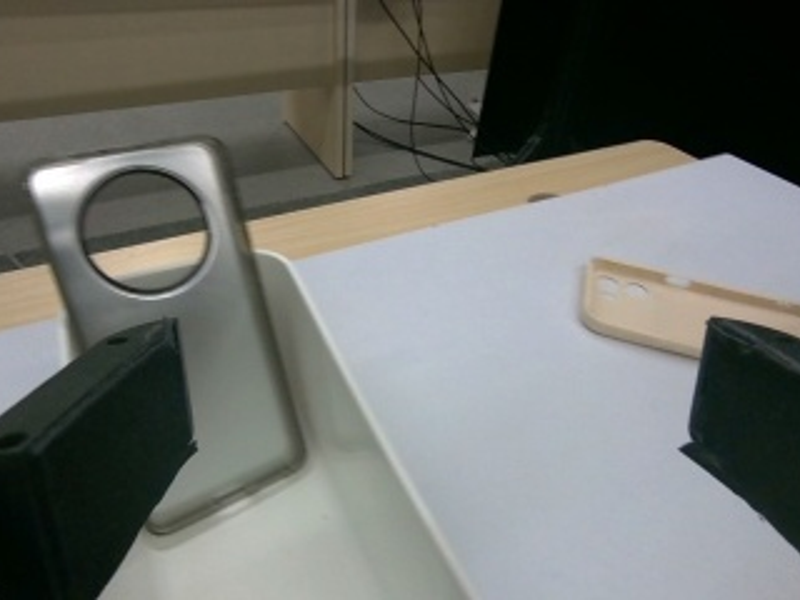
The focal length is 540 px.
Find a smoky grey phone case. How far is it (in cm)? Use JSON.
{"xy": [251, 451], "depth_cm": 26.3}
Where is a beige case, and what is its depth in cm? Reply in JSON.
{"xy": [648, 306], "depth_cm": 39.9}
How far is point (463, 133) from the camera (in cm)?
217.2
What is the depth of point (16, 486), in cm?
5.6
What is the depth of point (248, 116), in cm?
224.5
